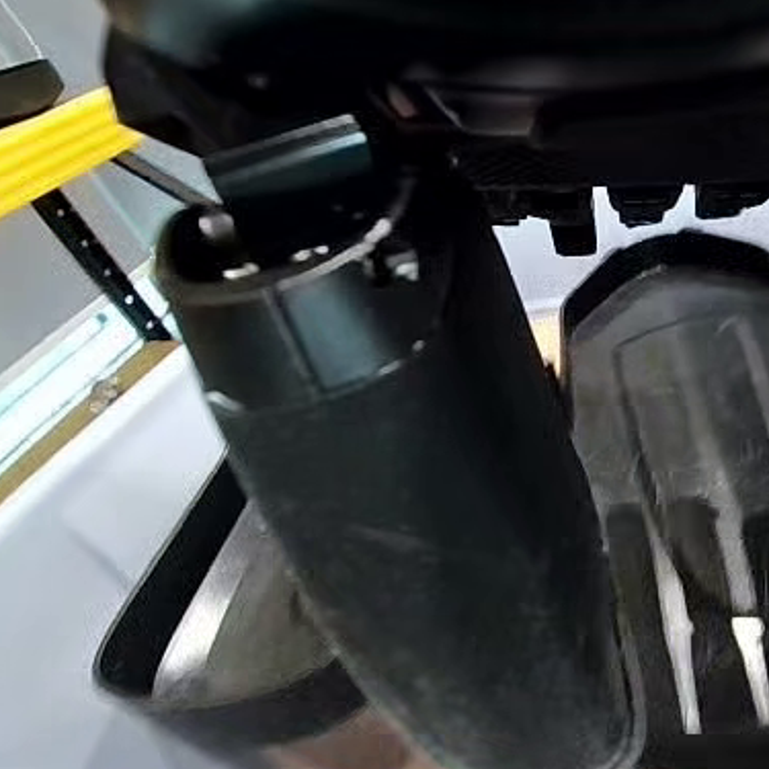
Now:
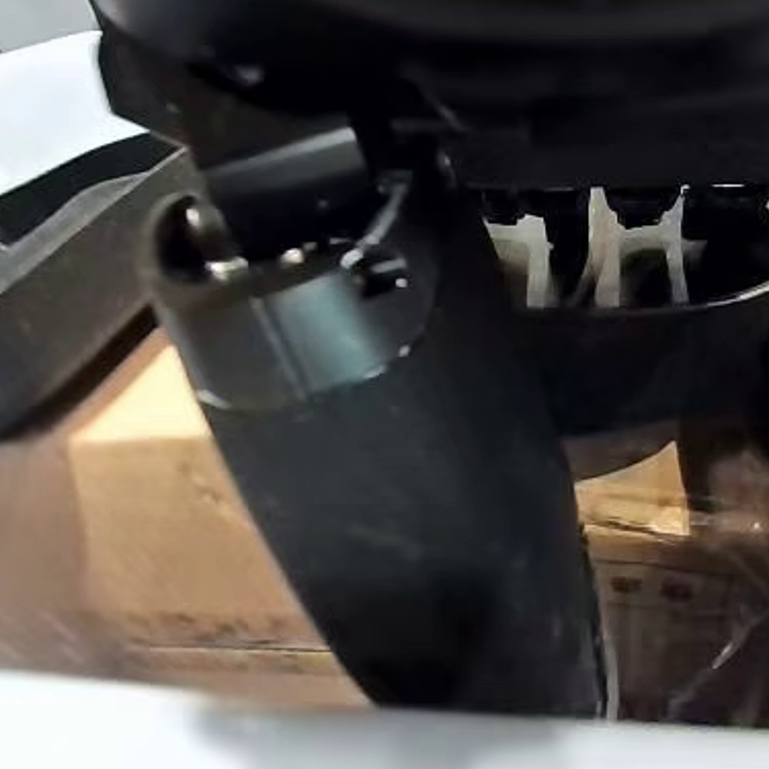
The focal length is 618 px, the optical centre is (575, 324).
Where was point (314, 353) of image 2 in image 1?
moved
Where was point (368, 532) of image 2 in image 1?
on the gripper
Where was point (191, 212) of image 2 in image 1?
on the gripper
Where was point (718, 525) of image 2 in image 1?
out of view
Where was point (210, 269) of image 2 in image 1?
on the gripper
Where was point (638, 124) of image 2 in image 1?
on the gripper
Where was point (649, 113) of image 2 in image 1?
on the gripper
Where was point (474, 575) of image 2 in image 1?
on the gripper
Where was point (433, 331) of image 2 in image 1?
on the gripper
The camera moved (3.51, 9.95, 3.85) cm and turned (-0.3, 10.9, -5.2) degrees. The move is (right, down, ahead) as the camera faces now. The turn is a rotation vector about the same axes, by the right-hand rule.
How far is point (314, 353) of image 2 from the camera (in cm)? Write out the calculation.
Match in image 1: it moved, so can't triangulate
Estimated depth ≈ 5.5 cm
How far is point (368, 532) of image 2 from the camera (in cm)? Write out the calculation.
Match in image 1: it moves with the camera, so can't triangulate
Estimated depth ≈ 6.2 cm
